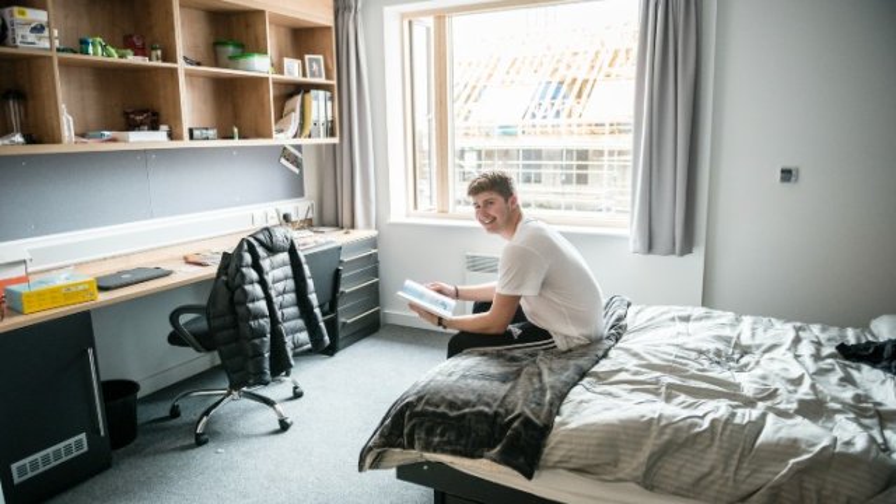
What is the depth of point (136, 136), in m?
2.930
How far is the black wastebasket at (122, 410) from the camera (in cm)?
279.5
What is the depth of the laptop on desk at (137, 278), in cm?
278.3
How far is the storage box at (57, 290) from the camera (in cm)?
237.9
